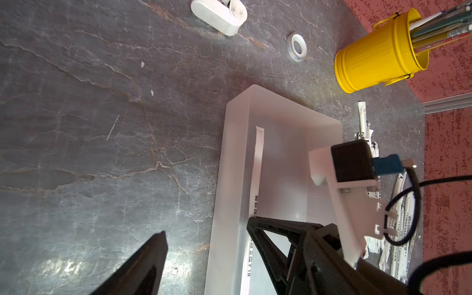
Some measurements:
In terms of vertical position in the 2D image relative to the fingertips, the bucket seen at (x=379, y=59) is further up.
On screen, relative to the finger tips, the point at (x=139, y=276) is lower.
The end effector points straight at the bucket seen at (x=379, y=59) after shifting 25.9 centimetres right and 8.4 centimetres up.
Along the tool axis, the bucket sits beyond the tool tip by 26.4 centimetres.
